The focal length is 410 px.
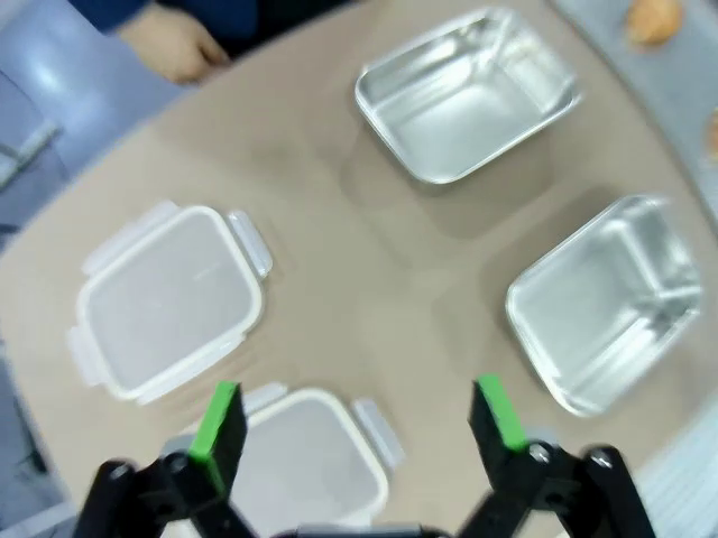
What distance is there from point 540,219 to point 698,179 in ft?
0.77

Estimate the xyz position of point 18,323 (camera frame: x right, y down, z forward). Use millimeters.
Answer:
(-405, 57, 360)

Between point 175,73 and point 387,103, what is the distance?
27.9 centimetres

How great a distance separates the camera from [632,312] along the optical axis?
33.2cm

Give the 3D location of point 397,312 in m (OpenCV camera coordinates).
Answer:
(0.033, 0.032, 0.345)

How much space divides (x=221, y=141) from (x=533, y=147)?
306mm

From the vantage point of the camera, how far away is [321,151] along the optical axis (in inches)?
14.40

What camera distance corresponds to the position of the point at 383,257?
1.151 ft

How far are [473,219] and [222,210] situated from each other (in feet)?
0.76

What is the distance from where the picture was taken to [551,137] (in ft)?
1.18

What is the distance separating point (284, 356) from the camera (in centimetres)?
34.4

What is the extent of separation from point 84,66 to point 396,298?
2.00 metres

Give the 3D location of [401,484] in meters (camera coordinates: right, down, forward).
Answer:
(0.037, 0.185, 0.325)

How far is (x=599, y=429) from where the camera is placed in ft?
1.06

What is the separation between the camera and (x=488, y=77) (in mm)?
371

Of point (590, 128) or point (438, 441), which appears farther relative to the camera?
point (590, 128)

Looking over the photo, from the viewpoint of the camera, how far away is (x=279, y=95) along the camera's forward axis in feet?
1.23

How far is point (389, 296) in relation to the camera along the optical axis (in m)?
0.35

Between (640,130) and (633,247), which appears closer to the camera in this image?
(633,247)

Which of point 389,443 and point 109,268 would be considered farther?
point 109,268

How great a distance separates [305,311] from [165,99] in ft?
4.73
